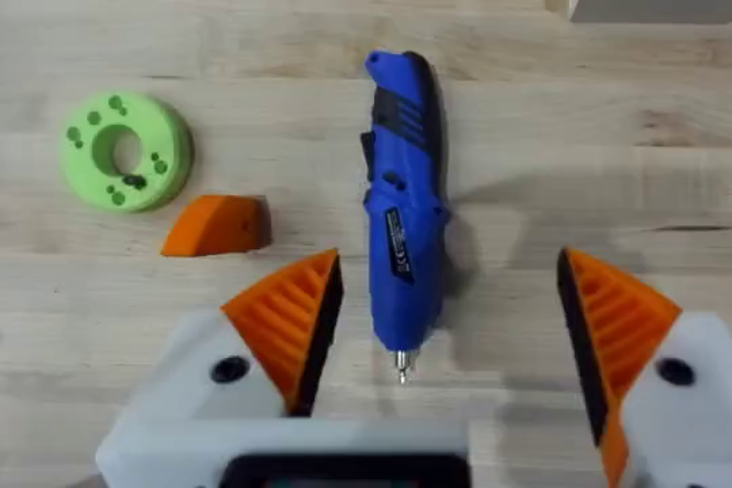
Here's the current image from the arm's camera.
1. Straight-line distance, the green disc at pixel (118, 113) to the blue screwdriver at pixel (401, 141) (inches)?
8.2 in.
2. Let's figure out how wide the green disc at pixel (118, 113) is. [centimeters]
9.0 cm.
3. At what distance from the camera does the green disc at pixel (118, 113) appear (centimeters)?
35.5 cm.
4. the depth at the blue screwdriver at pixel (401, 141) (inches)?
12.9 in.
